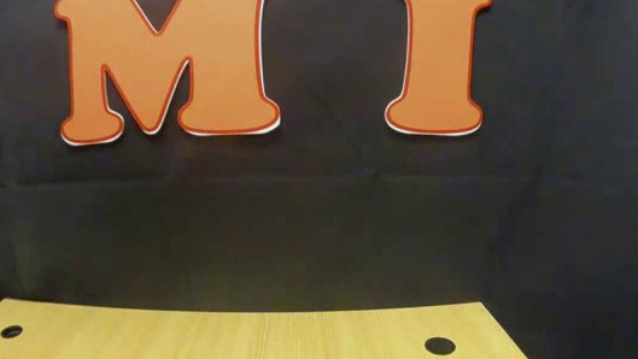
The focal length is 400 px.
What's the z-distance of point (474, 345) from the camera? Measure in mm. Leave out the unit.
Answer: 582
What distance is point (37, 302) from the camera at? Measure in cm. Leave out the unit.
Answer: 66.1
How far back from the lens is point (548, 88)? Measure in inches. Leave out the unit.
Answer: 22.4
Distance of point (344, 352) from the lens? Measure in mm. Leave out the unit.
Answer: 575
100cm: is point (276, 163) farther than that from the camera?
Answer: nope
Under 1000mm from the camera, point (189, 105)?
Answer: yep
